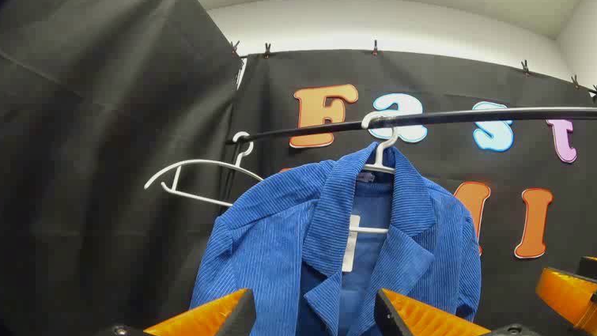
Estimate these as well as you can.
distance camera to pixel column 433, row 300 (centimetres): 25.8
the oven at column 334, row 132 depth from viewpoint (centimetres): Oven not visible.
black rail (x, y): column 485, row 115
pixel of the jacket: column 335, row 277
